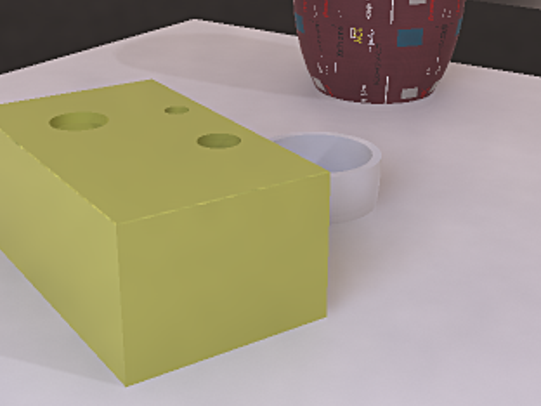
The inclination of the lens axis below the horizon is 24°.
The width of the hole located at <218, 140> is 0.018 m.
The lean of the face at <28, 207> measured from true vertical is 0°.
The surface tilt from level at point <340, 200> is 87°.
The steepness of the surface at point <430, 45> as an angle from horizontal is 80°.
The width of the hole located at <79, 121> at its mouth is 0.025 m.
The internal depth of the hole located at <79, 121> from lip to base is 0.005 m.
